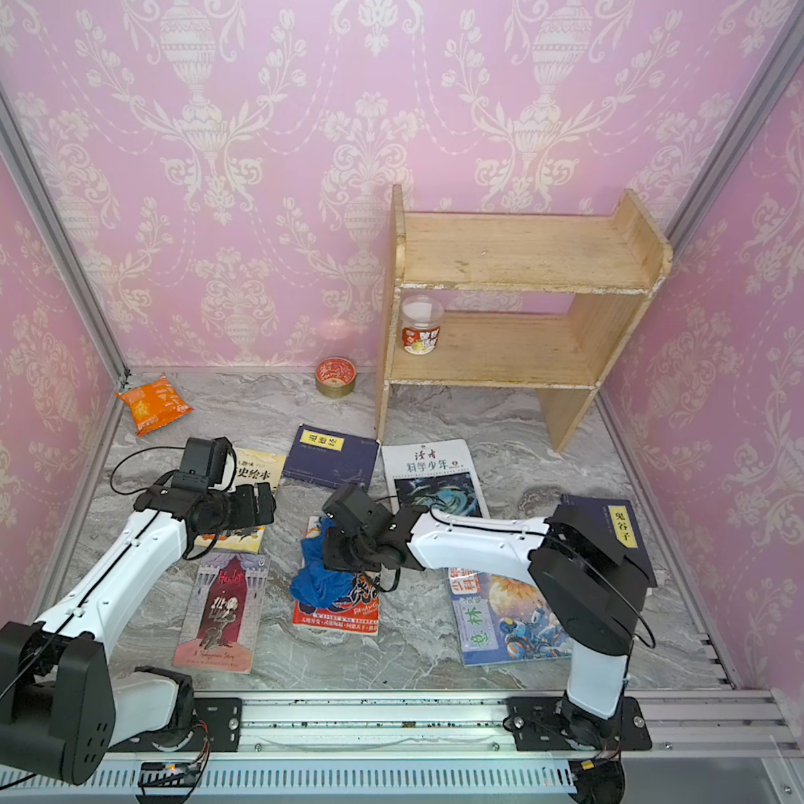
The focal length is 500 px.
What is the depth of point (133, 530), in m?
0.552
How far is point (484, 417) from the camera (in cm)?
114.4
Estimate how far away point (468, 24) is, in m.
0.737
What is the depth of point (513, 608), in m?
0.854
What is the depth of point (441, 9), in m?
0.726
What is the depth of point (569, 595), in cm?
47.3
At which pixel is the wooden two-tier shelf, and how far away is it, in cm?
(609, 265), 78.8 cm
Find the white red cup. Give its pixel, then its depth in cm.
(422, 316), 94.5 cm
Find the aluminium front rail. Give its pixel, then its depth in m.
(376, 750), 0.729 m
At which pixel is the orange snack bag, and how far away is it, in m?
(154, 407), 1.112 m
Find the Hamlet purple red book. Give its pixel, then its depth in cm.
(219, 624), 83.7 cm
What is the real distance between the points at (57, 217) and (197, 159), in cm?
30.8
